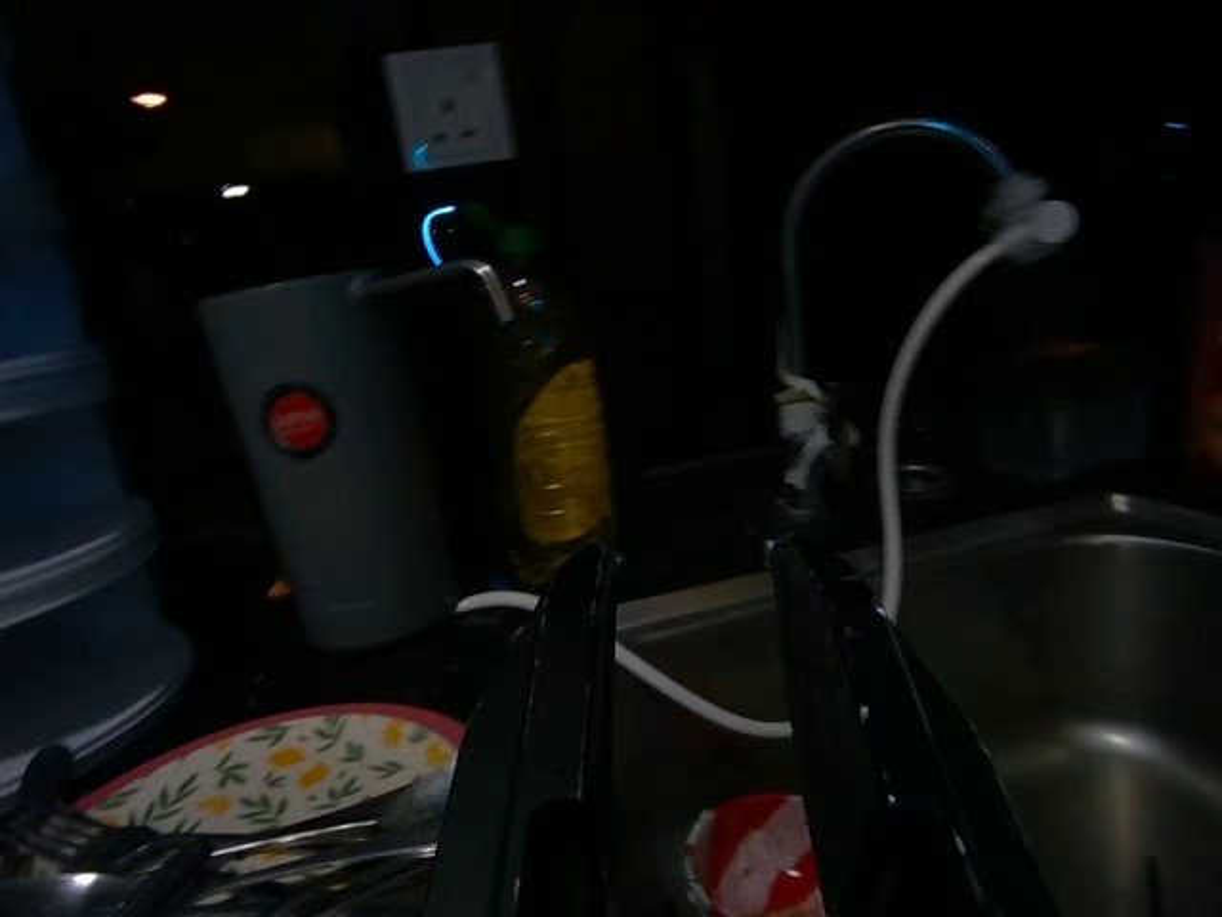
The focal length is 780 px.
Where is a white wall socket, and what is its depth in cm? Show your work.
Position in the image: (451, 106)
Opposite edges: (439, 49), (459, 166)
Size in pixels = √((459 − 439)² + (166 − 49)²) = 119 px
Physical size ≈ 7.9 cm
Depth = focal length × physical size / size in pixels = 780 × 7.9 / 119 = 51.8 cm
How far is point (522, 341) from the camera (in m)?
0.537
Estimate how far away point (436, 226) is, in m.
0.561
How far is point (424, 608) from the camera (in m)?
0.507
